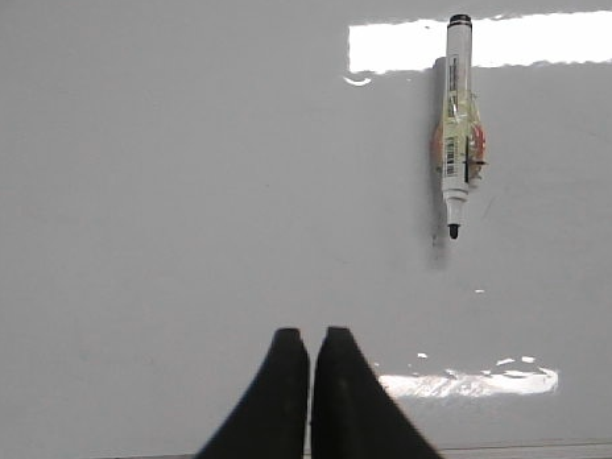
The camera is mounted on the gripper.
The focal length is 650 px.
To hold on to the marker near (457, 124) with a single half-width crop, which side should I cut away, left or right? left
Suppose two grippers wait at opposite side edges of the image. Which one, right or left, has the longer reach to the whiteboard near (128, 137)? right
